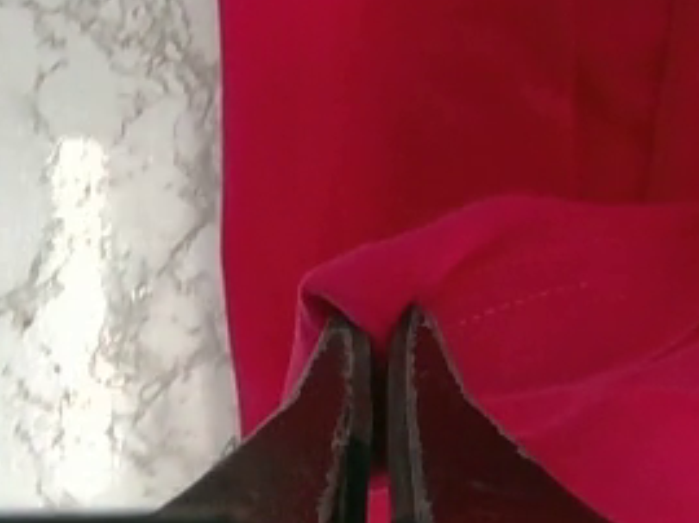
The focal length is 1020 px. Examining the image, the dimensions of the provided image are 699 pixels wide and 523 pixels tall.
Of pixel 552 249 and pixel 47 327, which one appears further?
pixel 47 327

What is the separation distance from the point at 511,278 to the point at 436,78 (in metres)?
0.099

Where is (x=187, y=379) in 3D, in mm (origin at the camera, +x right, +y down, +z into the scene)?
(-43, 31, 276)

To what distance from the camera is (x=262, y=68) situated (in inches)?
9.99

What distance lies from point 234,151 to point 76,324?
2.48 inches

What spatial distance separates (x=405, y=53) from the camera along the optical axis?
0.254m

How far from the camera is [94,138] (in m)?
0.263

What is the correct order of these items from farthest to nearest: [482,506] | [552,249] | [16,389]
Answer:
[16,389] → [552,249] → [482,506]

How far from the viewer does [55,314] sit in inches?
10.67

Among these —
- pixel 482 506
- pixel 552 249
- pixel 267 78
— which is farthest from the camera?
pixel 267 78

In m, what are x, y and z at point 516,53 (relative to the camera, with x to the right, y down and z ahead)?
(0.043, -0.053, 0.255)

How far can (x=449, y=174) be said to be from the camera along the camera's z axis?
0.850 ft

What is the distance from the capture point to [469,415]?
10.2 cm

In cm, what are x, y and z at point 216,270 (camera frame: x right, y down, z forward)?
(-3.5, 0.2, 27.1)

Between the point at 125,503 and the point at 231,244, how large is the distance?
3.10 inches

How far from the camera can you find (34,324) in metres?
0.271

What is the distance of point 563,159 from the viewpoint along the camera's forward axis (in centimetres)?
25.9

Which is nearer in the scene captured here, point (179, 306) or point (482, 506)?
point (482, 506)

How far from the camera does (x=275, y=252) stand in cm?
26.2

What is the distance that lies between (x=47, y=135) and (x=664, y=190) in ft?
0.521

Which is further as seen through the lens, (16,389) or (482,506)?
(16,389)

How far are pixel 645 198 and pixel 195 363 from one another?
12.7cm

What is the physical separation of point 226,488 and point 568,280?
0.100m
